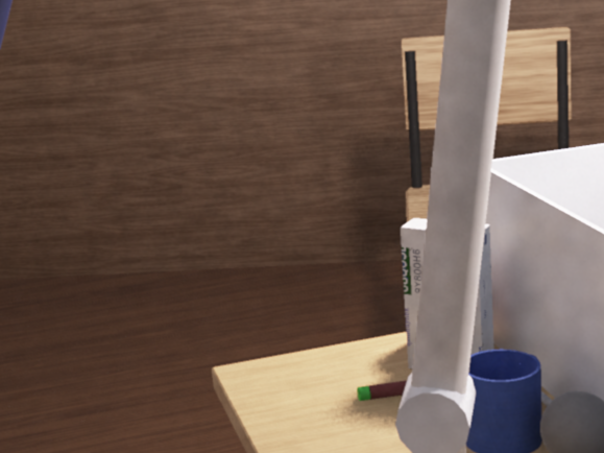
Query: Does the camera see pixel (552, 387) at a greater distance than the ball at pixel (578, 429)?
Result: yes
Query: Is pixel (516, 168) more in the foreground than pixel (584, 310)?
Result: no
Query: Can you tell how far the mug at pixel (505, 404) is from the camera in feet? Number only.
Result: 3.7
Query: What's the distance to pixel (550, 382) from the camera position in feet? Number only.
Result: 4.2
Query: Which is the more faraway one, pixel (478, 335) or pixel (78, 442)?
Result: pixel (78, 442)
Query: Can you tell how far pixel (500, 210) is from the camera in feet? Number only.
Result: 4.4
